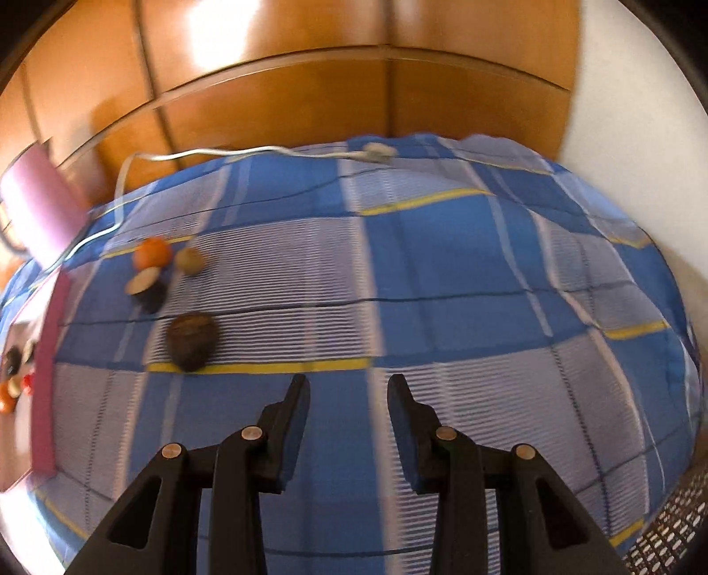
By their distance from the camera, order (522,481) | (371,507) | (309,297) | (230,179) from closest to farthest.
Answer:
(522,481)
(371,507)
(309,297)
(230,179)

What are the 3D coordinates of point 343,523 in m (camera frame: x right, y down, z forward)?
(-0.002, 0.104, 0.102)

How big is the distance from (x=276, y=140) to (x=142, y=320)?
0.35m

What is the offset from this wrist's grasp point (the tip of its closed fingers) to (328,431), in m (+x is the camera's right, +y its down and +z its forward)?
(-0.011, 0.028, 0.004)

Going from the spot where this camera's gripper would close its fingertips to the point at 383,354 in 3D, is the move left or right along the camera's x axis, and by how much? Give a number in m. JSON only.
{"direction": "right", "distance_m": 0.020}

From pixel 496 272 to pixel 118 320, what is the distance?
33.8cm

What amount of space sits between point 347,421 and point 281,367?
5.1 centimetres

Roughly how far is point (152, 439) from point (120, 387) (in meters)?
0.06

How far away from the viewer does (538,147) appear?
372 mm

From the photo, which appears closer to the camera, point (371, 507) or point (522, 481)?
point (522, 481)

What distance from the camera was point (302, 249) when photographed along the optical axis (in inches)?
8.79

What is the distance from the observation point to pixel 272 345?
16.8cm

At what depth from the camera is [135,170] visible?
35.5cm

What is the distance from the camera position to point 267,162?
29.5 centimetres

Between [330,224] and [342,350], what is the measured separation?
12.8 cm

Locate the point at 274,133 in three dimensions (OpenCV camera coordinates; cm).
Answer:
(-12.0, -28.4, 36.3)

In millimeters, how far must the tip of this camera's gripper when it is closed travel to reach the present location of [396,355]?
41

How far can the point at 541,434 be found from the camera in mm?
118

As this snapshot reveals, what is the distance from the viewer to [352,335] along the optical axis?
16.9 cm

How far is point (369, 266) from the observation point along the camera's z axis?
0.20m

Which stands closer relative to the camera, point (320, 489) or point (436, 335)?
point (320, 489)

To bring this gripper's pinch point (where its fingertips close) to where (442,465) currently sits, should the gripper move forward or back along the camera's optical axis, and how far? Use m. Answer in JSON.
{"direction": "back", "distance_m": 0.067}

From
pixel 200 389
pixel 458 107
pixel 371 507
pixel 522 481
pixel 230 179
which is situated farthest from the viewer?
pixel 458 107

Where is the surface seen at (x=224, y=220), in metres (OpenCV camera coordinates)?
(-0.132, -0.096, 0.259)

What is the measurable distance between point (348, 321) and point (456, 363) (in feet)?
0.24

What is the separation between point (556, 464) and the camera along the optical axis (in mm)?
104

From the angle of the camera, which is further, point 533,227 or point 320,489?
point 533,227
